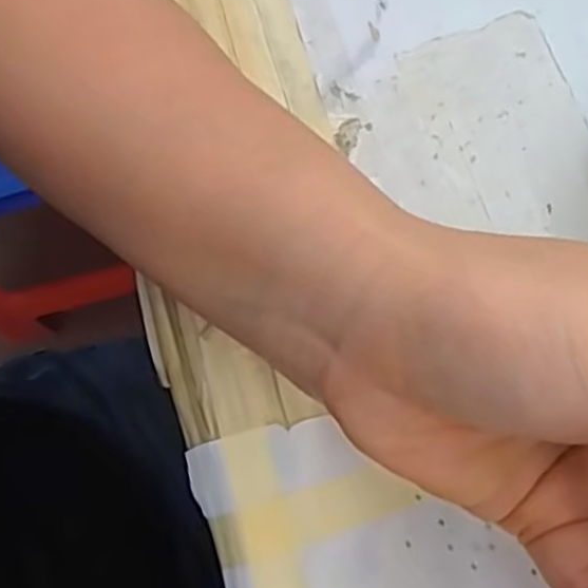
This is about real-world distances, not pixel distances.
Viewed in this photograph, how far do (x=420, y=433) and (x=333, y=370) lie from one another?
0.94 inches

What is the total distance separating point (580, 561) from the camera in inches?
6.35

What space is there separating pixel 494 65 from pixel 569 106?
0.100ft

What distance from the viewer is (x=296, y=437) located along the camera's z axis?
23.4cm

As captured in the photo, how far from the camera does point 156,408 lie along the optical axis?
16.88 inches

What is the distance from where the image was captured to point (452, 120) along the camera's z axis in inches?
9.86

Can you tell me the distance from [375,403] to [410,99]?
0.433 ft

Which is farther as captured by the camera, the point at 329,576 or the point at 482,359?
the point at 329,576

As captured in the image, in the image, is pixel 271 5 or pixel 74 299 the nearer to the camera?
pixel 271 5

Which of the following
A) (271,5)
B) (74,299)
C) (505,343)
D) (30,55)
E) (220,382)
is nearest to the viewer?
(505,343)

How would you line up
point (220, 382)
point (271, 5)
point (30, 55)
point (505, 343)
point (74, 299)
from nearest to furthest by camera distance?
point (505, 343), point (30, 55), point (220, 382), point (271, 5), point (74, 299)

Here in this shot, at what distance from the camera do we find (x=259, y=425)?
0.771ft

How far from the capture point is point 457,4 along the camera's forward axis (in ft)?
0.848

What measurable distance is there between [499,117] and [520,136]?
0.033 feet

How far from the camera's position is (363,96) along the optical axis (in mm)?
258

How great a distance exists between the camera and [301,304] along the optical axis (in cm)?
16.8

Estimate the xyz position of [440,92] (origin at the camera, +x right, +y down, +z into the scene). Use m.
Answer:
(0.053, -0.072, 0.252)

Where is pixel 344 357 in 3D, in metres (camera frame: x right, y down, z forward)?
(0.012, 0.013, 0.165)

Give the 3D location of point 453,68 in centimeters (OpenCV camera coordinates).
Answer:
(5.8, -8.2, 25.4)

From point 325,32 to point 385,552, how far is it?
0.177 meters

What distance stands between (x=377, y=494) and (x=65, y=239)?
662 mm

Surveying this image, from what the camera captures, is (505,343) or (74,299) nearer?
(505,343)

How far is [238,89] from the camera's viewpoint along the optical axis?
198 mm
